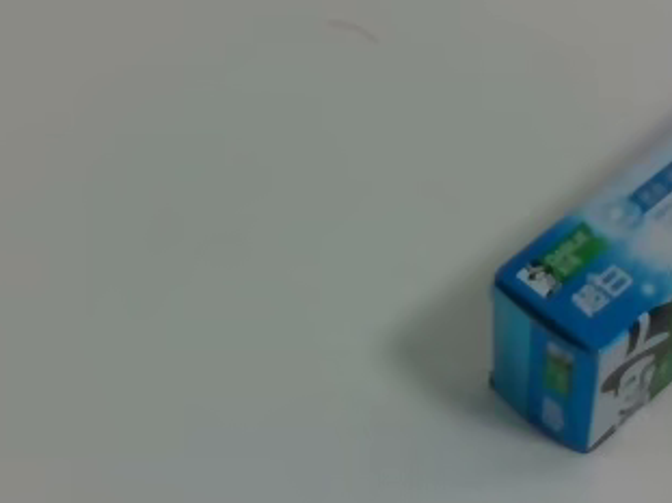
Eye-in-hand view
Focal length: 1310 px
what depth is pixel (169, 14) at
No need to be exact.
57 centimetres.

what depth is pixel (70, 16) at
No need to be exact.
57 centimetres.

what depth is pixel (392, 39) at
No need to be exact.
55 centimetres.

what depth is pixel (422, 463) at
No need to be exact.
42 centimetres.

